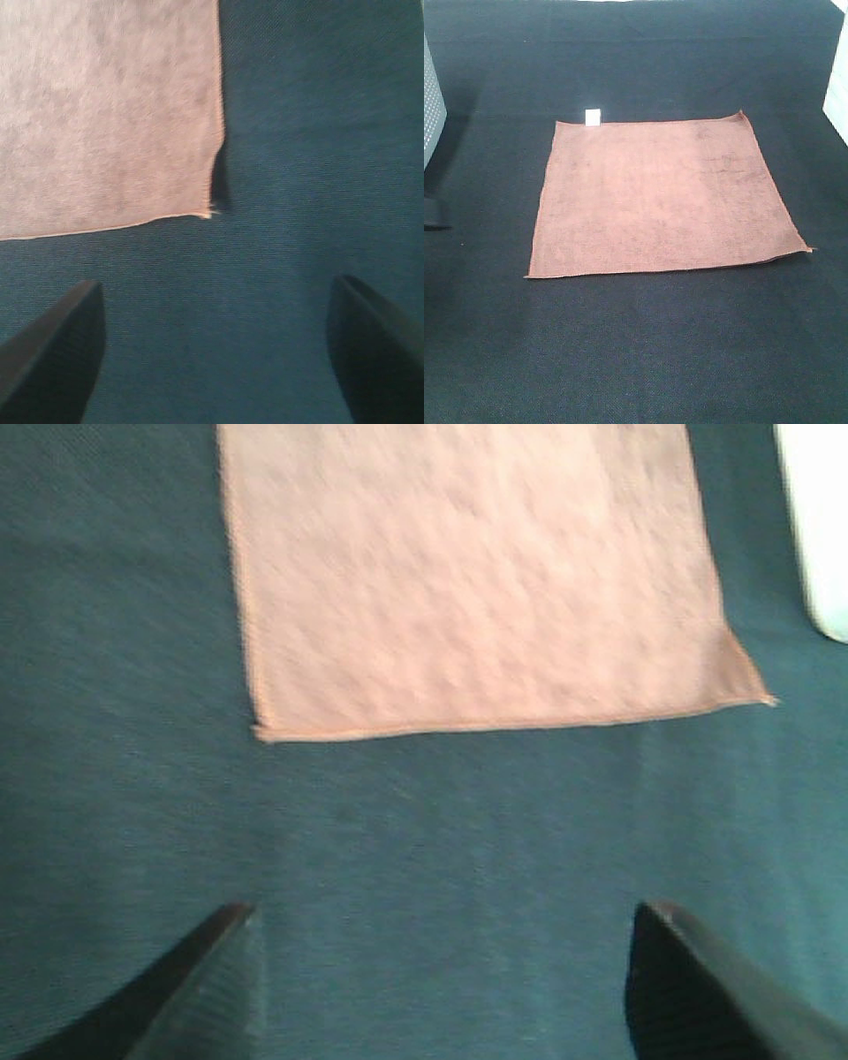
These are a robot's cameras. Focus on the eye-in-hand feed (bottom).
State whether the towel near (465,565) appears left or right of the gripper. right
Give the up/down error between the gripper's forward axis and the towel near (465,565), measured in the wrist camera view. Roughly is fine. 27mm up
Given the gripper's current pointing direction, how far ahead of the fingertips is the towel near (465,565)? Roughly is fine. around 276mm
